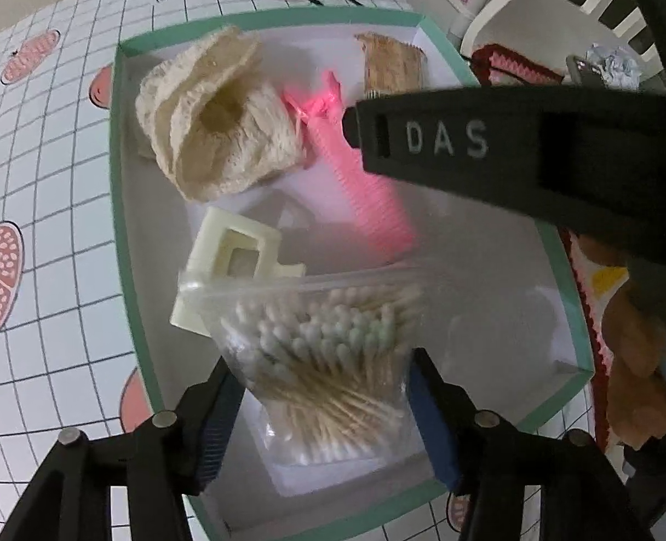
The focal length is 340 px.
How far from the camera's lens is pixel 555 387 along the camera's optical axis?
17.7cm

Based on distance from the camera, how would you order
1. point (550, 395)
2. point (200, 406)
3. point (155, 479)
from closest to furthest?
point (155, 479), point (200, 406), point (550, 395)

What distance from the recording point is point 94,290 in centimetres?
14.2

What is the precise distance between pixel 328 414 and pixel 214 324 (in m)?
0.048

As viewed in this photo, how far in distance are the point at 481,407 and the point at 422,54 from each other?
0.247 meters

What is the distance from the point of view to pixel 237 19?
0.561 feet

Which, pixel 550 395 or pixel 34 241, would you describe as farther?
pixel 550 395

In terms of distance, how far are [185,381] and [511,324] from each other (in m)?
0.186

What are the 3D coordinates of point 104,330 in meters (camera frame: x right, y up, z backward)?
(-0.114, -0.030, -0.139)

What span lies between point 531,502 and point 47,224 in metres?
0.360

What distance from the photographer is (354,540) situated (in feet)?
0.458

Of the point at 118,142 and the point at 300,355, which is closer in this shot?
the point at 300,355

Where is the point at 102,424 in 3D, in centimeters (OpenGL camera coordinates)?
(-11.5, -7.8, -12.7)

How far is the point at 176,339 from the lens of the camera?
0.145m

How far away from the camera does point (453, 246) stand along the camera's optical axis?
189mm

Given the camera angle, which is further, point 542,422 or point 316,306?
point 542,422

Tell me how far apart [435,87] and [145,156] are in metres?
0.204

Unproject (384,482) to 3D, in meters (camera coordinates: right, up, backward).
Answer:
(0.027, -0.110, -0.149)

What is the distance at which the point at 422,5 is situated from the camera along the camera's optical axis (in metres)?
0.334

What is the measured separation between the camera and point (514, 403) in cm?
17.4

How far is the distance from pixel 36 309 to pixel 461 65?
1.032 feet

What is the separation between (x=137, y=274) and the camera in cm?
14.6

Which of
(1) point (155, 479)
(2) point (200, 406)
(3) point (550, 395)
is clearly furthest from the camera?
(3) point (550, 395)
